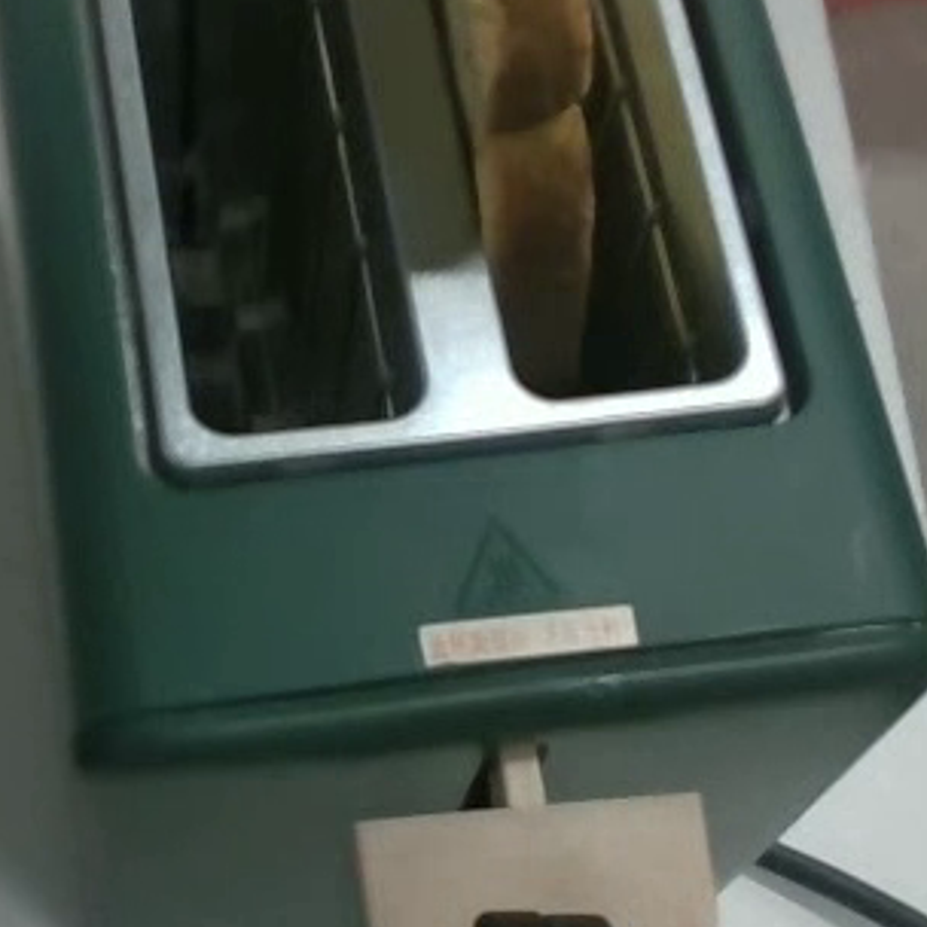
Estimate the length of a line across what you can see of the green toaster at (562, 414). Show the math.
Physical size ≈ 12.4 cm
Endpoints: (50, 468), (875, 382)
Size in pixels = sqrt((875 - 50)^2 + (468 - 382)^2) = 829 px
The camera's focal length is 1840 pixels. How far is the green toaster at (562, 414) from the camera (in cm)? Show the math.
Distance from the camera = focal length * physical size / size in pixels = 1840 * 12.4 / 829 = 27.5 cm
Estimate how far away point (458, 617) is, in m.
0.264
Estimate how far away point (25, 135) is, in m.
0.297
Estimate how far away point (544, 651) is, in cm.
26.2
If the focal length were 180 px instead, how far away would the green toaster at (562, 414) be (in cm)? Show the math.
Distance from the camera = focal length * physical size / size in pixels = 180 * 12.4 / 829 = 2.7 cm
